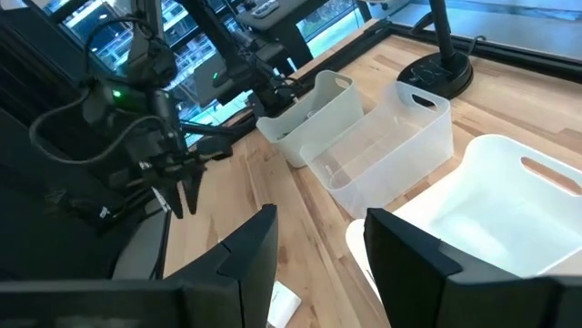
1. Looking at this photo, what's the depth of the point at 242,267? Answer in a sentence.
The picture puts the point at 242,267 at a depth of 63 mm.
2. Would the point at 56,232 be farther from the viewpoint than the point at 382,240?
yes
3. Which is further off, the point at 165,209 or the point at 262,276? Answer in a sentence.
Between the point at 165,209 and the point at 262,276, the object deeper in the scene is the point at 165,209.
